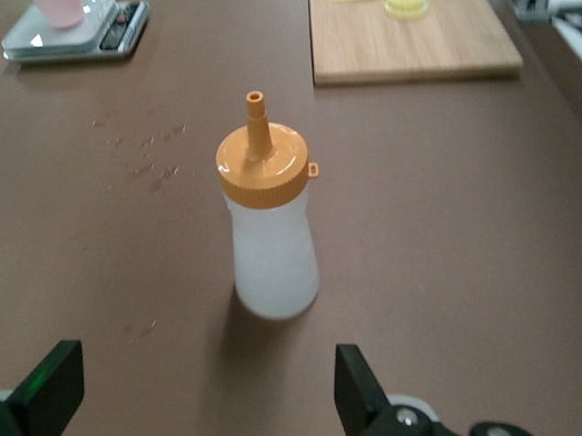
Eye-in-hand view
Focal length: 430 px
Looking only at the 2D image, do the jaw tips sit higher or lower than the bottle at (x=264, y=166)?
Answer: lower
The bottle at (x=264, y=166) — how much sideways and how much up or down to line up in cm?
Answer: right: 2.4 cm; up: 6.7 cm
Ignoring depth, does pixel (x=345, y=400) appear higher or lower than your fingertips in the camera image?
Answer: lower
